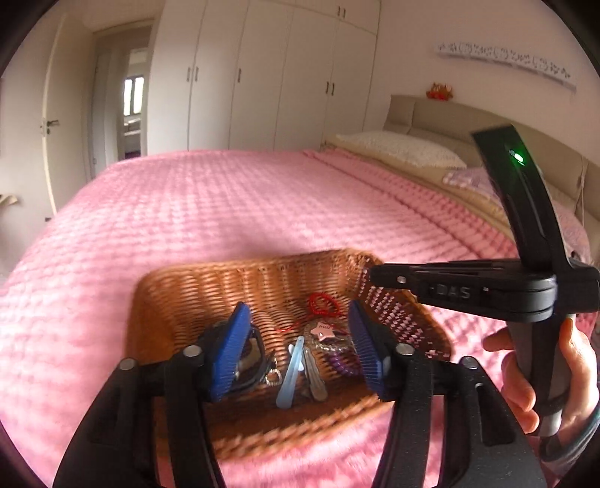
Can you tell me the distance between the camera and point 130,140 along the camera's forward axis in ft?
10.16

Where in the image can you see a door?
(52, 124)

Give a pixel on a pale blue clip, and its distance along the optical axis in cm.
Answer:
[291, 372], 18.8 cm

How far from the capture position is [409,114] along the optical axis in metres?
1.40

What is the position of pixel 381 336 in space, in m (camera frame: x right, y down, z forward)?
(0.035, 0.038, 0.090)

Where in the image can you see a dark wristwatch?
[249,362]

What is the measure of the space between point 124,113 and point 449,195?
4.56 meters

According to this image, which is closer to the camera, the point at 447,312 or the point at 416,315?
the point at 416,315

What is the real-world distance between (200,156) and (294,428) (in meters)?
1.11

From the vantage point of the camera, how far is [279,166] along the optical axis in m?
0.92

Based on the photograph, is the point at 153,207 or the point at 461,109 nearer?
the point at 153,207

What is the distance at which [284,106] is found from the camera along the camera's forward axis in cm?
175.1

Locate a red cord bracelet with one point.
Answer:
(323, 304)

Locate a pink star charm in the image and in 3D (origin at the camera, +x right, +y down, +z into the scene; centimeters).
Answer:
(323, 330), at (2.3, 8.2, 21.9)

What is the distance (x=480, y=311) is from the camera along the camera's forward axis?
80 millimetres

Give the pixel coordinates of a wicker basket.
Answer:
(240,278)

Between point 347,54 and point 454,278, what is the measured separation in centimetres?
246.9

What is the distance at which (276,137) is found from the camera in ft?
6.21

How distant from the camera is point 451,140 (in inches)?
45.45

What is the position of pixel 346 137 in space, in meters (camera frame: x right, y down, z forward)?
(0.303, -0.719, 1.356)

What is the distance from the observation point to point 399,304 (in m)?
0.24

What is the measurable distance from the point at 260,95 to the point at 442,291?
6.684ft

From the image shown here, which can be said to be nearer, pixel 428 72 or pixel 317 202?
pixel 317 202
